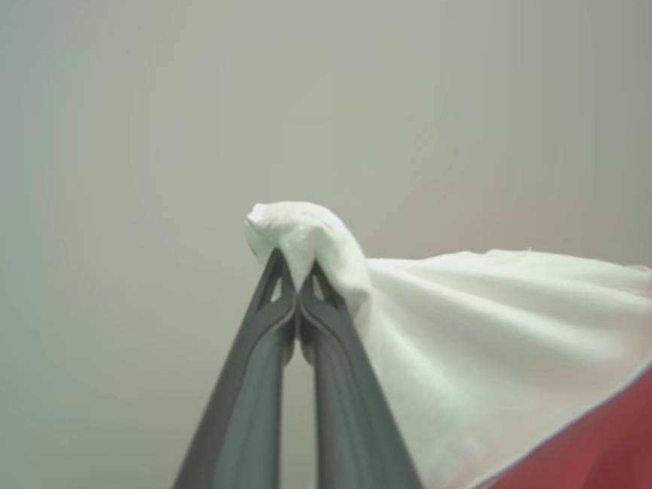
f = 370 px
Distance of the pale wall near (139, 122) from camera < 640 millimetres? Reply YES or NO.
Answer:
YES
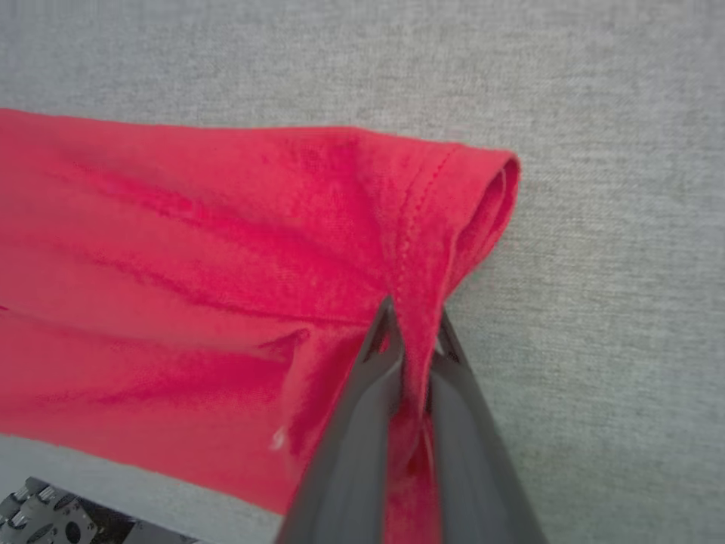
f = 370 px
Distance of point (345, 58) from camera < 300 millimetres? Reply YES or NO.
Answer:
YES
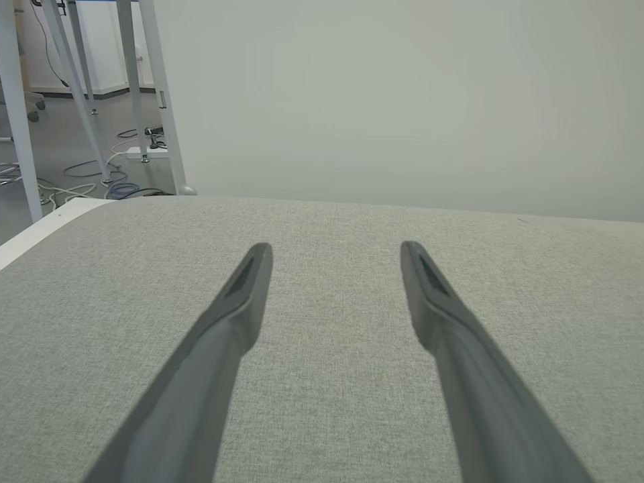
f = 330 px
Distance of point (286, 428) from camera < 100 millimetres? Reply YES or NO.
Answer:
NO
